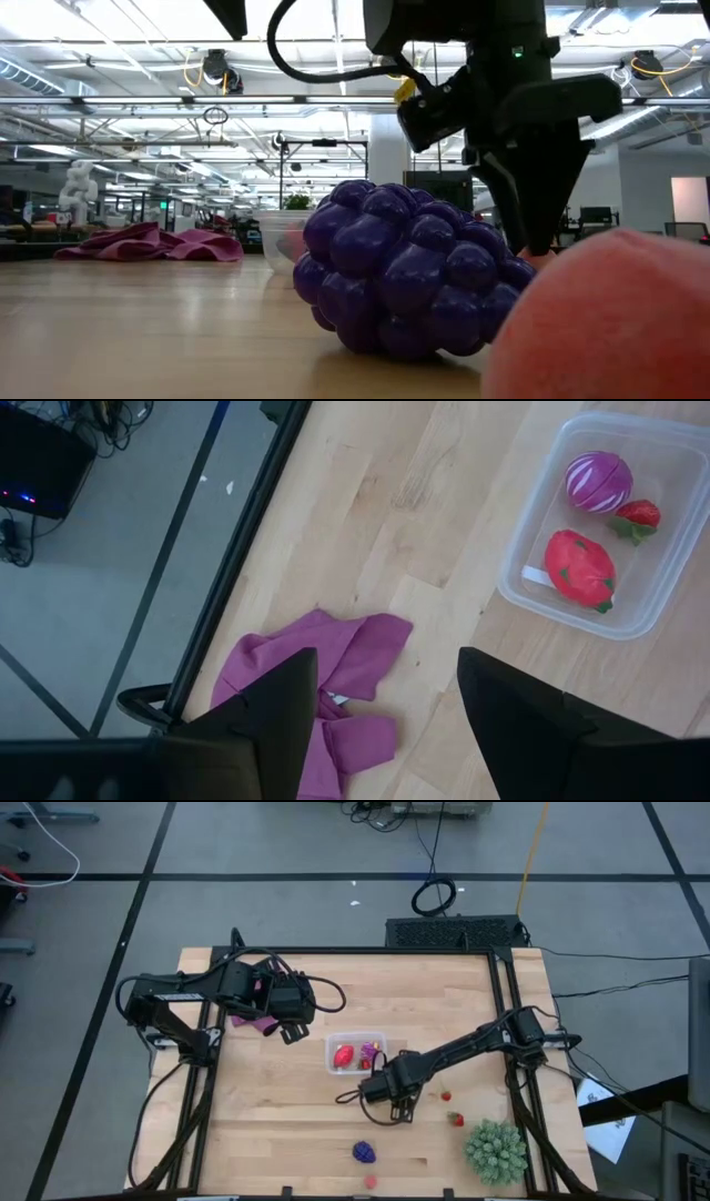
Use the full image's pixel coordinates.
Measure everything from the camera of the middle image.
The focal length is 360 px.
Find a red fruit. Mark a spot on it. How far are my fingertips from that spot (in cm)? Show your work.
Where the fingertips would meet: at (391, 666), depth ≈ 11.0 cm
Red fruit: at (580, 567), depth ≈ 29.4 cm
Forward = object depth − fingertip depth = 29.4 − 11.0 = 18.4 cm
Right of the fingertips ≈ 17.3 cm
Down from the fingertips ≈ -4.9 cm
Distance = √(forward² + right² + down²) = √(18.4² + 17.3² + (-4.9)²) = 25.7 cm
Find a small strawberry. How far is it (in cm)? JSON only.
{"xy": [638, 514], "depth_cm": 29.9}
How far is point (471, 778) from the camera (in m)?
0.357
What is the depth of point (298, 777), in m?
0.086
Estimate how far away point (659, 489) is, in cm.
31.5
